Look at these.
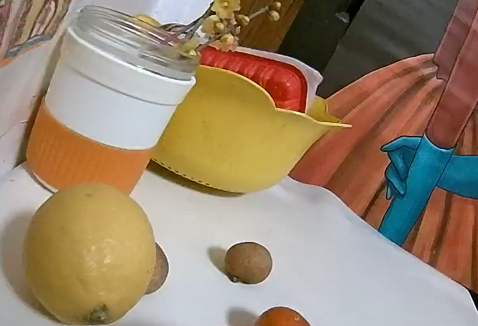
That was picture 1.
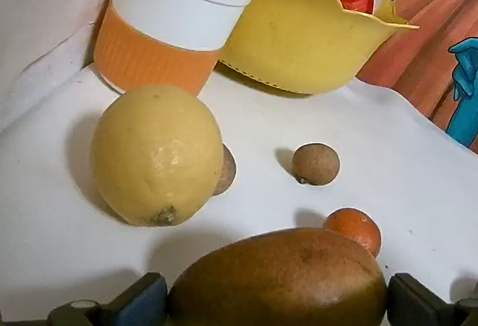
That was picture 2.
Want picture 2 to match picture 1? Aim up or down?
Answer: up
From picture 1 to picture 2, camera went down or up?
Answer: down
